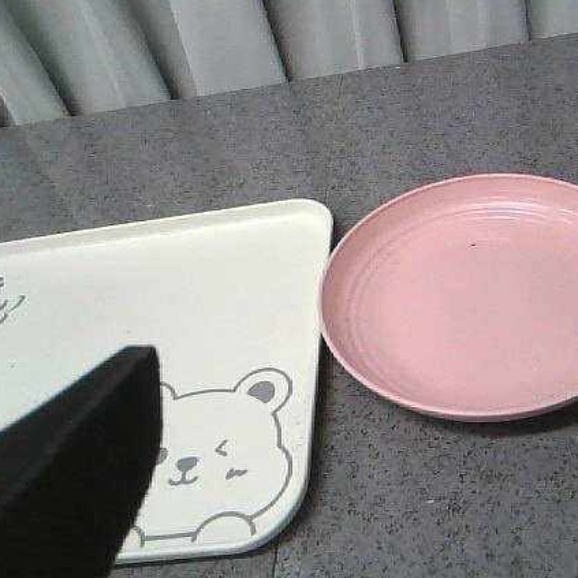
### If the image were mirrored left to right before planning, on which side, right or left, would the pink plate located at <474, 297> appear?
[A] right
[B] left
B

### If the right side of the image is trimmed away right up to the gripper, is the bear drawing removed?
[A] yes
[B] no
B

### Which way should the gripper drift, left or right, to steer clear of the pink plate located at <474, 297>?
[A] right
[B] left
B

